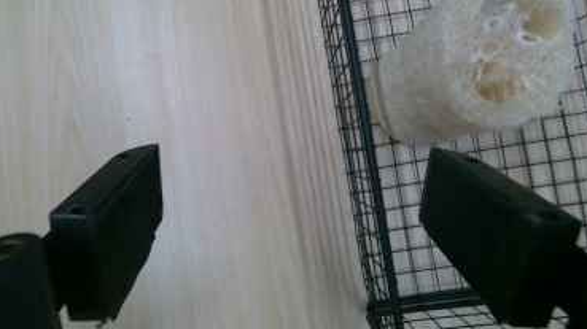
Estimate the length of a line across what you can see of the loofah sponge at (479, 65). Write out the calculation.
Actual span ~ 5.7 cm
Edges: (430, 14), (531, 119)
Apparent span = sqrt((531 - 430)**2 + (119 - 14)**2) = 146 px
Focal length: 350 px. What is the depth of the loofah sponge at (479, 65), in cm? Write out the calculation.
Distance from the camera = focal length * actual span / apparent span = 350 * 5.7 / 146 = 13.7 cm
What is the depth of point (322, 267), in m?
0.212
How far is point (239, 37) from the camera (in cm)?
22.4
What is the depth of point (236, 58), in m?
0.223
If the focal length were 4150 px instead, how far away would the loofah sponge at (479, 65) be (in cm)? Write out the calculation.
Distance from the camera = focal length * actual span / apparent span = 4150 * 5.7 / 146 = 162.0 cm
